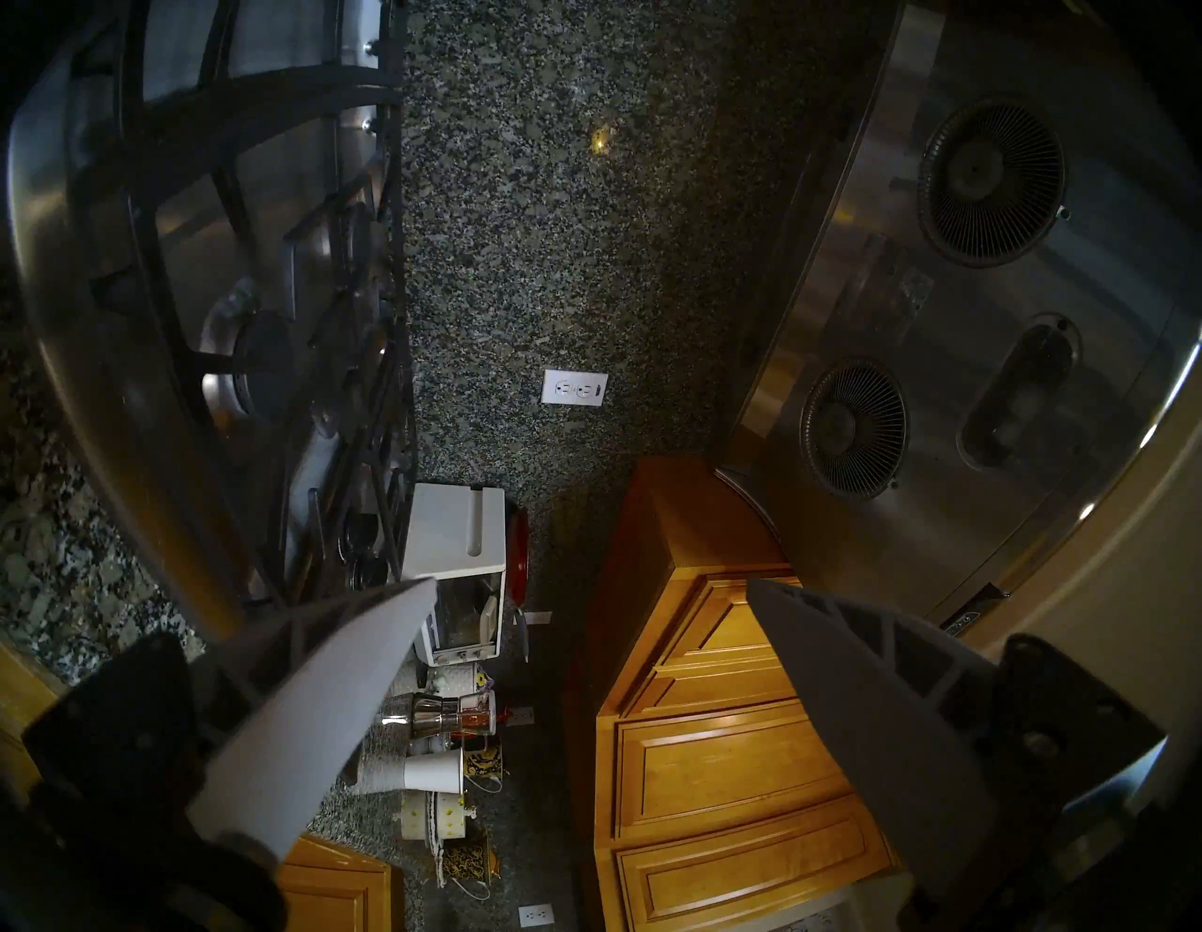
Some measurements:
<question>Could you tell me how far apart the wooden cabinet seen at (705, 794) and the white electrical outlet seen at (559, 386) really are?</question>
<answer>51.1 inches.</answer>
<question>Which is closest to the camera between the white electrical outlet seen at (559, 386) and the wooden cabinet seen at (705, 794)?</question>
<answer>The white electrical outlet.</answer>
